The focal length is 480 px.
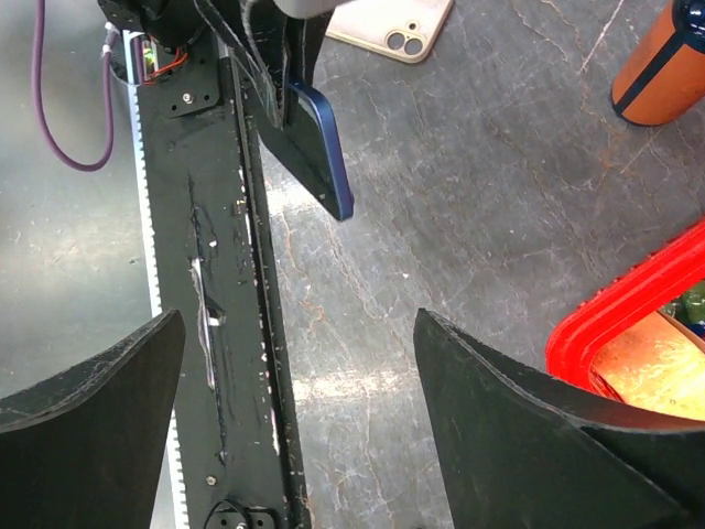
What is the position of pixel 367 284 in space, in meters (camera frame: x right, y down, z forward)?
(0.013, 0.019, 0.446)

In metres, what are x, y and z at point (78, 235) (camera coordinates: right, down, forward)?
(-0.320, -0.034, 0.523)

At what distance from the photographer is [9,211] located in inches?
21.71

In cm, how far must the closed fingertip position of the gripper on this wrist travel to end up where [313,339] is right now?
31.3

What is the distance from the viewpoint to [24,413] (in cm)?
6.9

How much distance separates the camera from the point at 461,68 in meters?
0.434

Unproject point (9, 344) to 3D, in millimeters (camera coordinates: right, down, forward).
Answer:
(-423, 99, 542)

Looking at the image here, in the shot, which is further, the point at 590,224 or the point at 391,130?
the point at 391,130

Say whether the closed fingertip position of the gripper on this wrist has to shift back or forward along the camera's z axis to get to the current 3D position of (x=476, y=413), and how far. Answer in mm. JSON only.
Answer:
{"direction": "back", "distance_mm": 48}

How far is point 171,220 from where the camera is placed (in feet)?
1.621

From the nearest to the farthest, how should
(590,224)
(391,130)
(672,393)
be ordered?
(672,393), (590,224), (391,130)

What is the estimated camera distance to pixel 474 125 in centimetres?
42.9

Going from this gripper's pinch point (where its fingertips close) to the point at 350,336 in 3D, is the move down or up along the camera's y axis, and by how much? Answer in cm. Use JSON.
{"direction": "down", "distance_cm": 5.0}

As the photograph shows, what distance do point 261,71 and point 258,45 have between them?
0.034 metres

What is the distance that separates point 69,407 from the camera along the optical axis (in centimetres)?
7.4

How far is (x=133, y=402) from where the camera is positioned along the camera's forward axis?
100 millimetres

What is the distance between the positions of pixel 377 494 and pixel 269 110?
35.0 centimetres

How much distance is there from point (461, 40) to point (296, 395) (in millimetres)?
361

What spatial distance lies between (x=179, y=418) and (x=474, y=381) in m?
0.457

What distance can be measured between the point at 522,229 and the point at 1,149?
618 mm

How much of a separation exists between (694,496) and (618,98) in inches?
15.95

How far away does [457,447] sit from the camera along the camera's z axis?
0.112 m

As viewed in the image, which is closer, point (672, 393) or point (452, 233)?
point (672, 393)

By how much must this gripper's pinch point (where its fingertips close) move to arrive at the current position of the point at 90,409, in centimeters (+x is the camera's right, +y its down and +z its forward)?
(-2.9, 0.8, -6.9)

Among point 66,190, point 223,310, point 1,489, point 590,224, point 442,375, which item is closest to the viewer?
point 1,489

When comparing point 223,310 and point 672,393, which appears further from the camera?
point 223,310

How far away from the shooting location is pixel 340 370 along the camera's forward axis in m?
0.449
